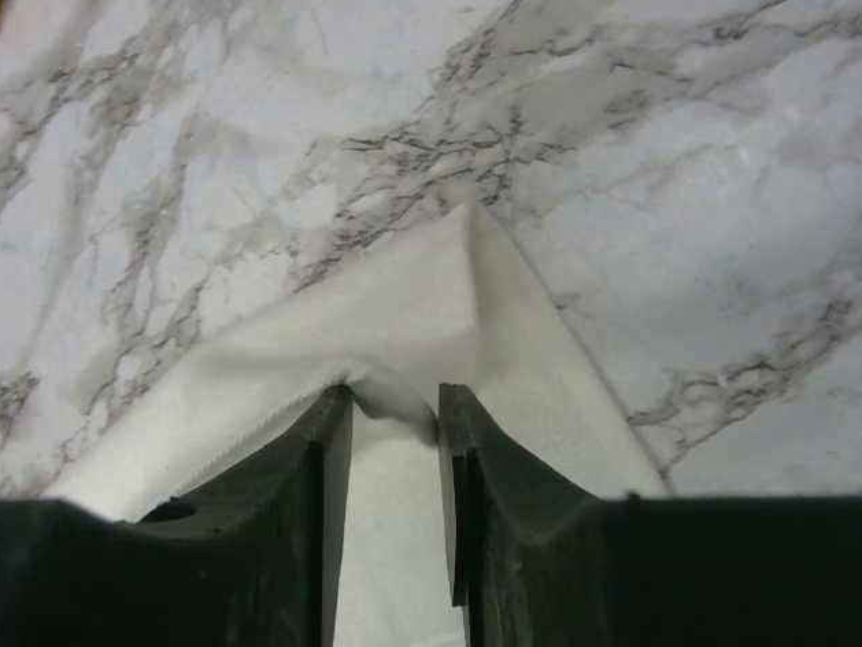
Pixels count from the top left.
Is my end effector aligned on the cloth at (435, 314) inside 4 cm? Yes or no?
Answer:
No
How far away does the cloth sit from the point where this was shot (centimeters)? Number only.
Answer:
23.4
